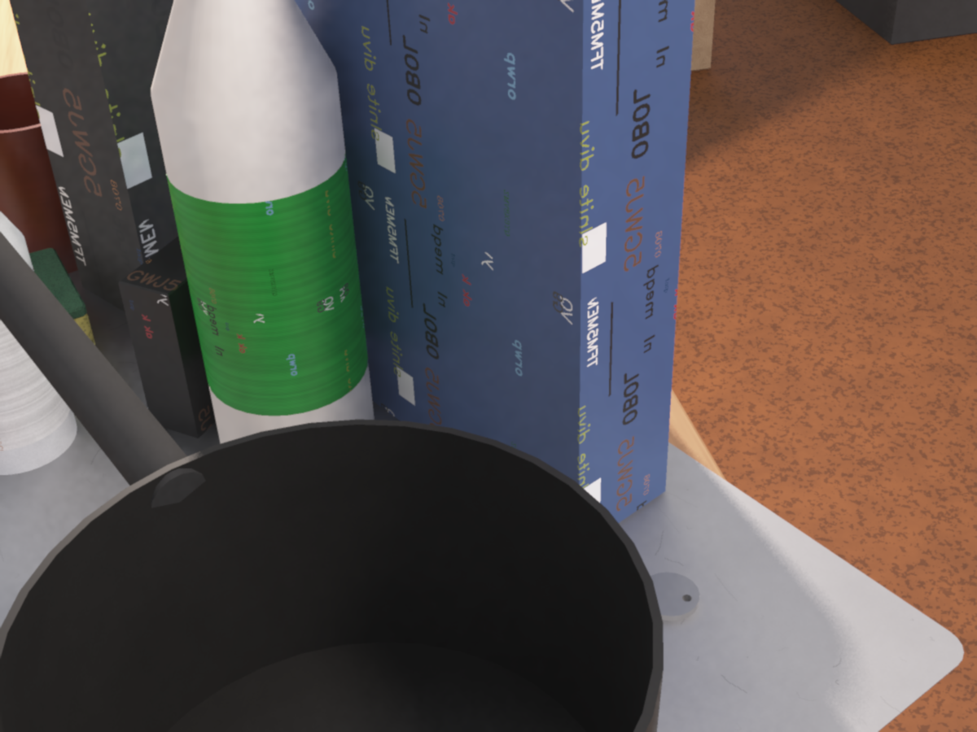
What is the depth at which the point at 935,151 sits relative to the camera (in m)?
2.520

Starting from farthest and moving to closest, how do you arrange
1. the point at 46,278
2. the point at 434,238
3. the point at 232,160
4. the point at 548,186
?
1. the point at 46,278
2. the point at 434,238
3. the point at 232,160
4. the point at 548,186

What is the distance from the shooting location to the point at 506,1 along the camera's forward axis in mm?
464

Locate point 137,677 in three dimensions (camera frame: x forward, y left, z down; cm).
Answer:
(48.2, 12.8, 11.3)

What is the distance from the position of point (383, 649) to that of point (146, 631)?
10.1 centimetres

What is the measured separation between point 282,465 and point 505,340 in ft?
0.394

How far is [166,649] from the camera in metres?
0.491

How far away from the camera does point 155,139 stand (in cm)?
67.9

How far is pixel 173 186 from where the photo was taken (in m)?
0.553

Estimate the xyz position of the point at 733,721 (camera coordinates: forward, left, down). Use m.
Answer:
(0.507, -0.094, 0.135)

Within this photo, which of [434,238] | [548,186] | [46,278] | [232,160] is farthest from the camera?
[46,278]

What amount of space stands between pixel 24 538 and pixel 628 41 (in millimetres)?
352

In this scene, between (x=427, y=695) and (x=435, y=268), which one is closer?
(x=427, y=695)

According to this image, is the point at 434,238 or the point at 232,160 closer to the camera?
the point at 232,160

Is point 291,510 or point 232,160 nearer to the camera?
point 291,510

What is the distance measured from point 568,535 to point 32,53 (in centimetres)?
40.4

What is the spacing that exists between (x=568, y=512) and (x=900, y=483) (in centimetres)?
142.2

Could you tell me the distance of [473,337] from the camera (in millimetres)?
574

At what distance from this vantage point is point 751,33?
9.849 ft

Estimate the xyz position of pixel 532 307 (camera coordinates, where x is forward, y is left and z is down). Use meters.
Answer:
(0.531, -0.017, -0.023)

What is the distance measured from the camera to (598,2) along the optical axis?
0.440m

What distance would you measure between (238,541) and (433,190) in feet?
0.541

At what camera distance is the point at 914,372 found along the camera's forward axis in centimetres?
196.7
